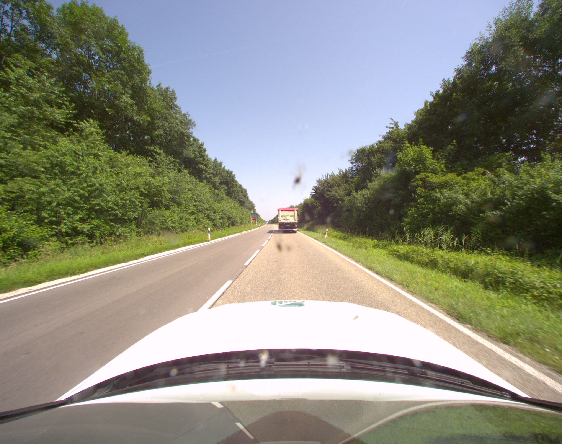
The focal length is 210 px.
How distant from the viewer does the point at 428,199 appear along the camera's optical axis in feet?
39.1

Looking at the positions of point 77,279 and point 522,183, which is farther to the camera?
point 522,183

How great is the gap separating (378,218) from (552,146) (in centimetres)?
1053

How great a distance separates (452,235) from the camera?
9.28 metres

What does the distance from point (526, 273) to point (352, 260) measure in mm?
4430

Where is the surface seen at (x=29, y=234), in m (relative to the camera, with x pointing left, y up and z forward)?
(9.86, -0.51, 8.11)

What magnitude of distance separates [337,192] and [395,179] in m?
16.0

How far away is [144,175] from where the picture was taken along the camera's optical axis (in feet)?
55.9

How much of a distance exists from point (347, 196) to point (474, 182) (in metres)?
16.8

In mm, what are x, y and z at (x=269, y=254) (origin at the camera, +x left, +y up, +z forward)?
(728, -1576, 9840)

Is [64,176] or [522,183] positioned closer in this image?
[522,183]

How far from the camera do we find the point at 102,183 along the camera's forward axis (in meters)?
11.2

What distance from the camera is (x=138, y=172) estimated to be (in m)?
15.6

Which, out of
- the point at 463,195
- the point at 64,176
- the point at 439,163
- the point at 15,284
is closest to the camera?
the point at 15,284

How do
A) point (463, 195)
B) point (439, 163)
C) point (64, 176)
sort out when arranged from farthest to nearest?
point (439, 163) → point (64, 176) → point (463, 195)

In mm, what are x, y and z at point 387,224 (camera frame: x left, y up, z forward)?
(-7955, -254, 16322)

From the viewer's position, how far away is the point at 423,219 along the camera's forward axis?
38.3 ft

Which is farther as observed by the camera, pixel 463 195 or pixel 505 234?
pixel 463 195

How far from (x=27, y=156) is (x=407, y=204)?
20768mm

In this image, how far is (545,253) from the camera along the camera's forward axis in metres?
6.02

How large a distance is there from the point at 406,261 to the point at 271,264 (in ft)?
16.8

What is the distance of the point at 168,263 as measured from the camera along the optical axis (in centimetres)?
772

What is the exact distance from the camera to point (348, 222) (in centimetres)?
2449
